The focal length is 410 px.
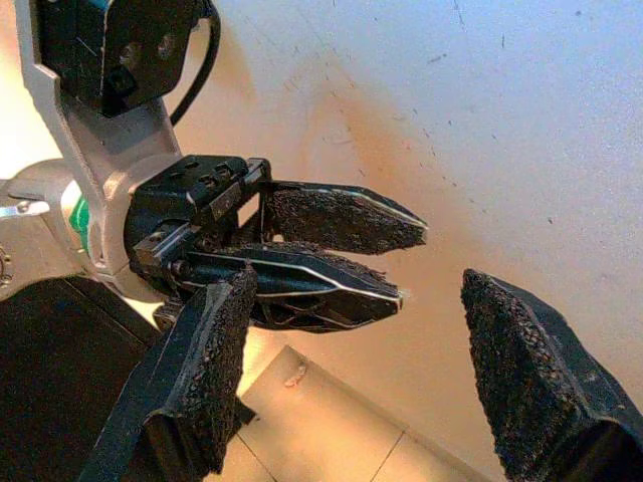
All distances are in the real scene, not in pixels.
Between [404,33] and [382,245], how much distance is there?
0.301ft

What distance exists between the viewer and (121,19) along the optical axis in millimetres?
102

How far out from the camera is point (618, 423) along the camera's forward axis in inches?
2.46

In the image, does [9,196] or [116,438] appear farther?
[9,196]

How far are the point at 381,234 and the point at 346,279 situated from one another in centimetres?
4.1

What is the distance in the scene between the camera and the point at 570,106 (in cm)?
14.8

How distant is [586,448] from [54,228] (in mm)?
191

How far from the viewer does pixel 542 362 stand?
0.074 m

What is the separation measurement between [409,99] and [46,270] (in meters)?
0.182

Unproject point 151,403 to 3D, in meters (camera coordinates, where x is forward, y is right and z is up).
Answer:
(0.069, -0.029, -0.028)

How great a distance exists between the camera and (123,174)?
14.2 cm

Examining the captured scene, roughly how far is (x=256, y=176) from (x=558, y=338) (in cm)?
11.9

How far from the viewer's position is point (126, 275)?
0.501ft

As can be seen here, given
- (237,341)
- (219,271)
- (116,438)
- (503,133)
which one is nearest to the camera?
(116,438)

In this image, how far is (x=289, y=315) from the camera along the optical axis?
120 millimetres

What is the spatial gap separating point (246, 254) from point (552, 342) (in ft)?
0.271

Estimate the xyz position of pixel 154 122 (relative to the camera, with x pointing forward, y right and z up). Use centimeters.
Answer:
(15.2, -6.3, 4.3)

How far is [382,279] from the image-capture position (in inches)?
4.49

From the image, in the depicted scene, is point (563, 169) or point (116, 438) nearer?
point (116, 438)

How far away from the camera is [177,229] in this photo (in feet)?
0.433

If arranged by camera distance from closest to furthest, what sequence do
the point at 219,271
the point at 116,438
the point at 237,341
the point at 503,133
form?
the point at 116,438 < the point at 237,341 < the point at 219,271 < the point at 503,133

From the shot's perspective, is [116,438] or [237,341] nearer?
[116,438]

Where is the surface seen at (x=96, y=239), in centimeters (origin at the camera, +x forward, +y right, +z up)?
(14.2, -7.9, -0.1)
